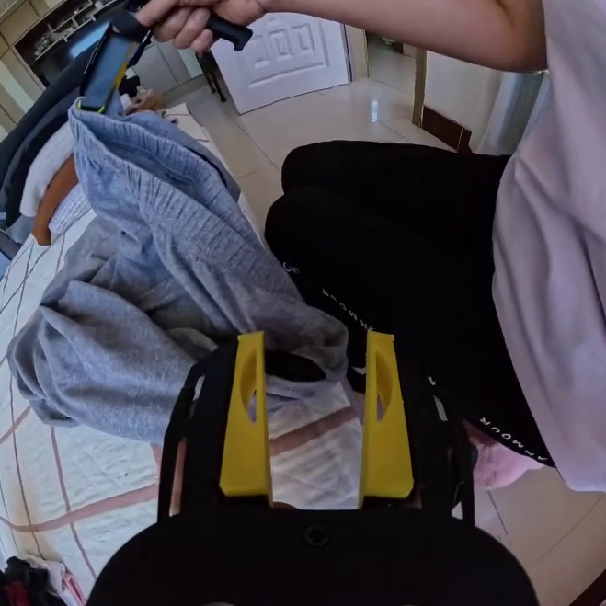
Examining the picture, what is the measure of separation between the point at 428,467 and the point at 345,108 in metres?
2.014

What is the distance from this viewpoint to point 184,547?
3.5cm

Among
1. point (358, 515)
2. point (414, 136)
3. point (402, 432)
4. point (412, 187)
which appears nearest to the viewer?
point (358, 515)

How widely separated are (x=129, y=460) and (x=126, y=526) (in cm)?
6.4

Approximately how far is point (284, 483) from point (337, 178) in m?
0.360

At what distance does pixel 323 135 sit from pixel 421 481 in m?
1.636

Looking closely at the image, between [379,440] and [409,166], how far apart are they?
336 millimetres

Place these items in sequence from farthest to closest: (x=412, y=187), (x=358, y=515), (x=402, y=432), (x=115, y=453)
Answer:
(x=412, y=187) > (x=115, y=453) > (x=402, y=432) > (x=358, y=515)

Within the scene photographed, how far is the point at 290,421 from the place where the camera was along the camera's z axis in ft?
0.579

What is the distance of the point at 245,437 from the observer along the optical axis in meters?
0.070

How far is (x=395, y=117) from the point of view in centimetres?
138.5

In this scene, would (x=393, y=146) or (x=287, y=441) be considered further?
(x=393, y=146)

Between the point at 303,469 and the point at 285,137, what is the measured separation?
167.2cm

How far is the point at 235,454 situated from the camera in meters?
0.065

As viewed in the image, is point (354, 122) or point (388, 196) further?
point (354, 122)

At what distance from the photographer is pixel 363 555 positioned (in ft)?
0.115

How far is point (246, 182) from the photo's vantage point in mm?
1237

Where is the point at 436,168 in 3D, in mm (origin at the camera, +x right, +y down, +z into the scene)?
(167, -176, 283)

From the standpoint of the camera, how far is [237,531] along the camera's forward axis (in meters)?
0.040

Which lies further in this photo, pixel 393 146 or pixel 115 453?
pixel 393 146

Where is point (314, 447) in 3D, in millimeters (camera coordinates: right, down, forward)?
(9, 105, 169)

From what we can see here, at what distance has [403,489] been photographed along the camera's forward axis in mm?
54

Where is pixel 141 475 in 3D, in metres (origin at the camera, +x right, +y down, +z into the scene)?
(-0.133, 0.135, 0.152)
